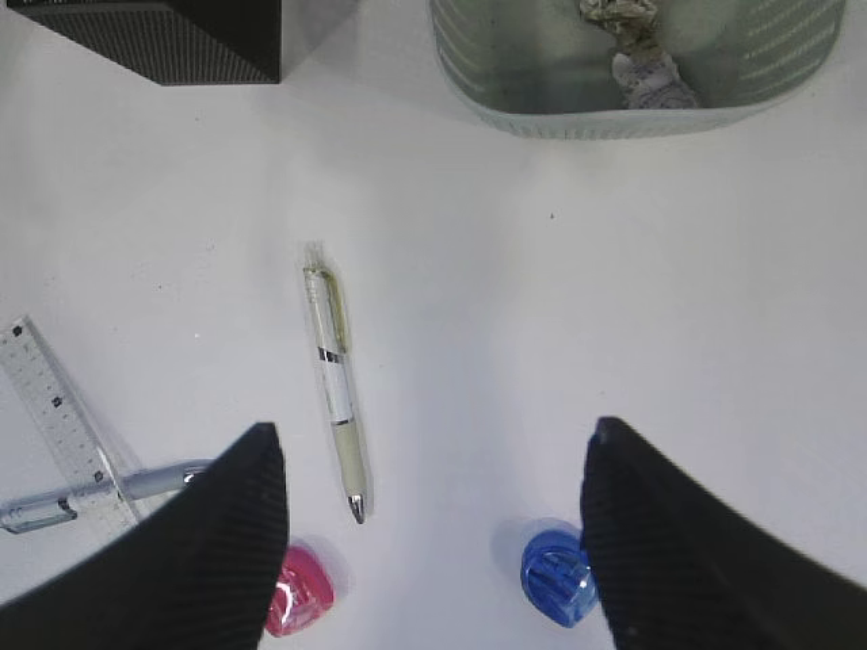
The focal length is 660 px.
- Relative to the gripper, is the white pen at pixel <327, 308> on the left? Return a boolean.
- true
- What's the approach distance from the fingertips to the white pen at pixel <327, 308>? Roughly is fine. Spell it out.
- twenty-two centimetres
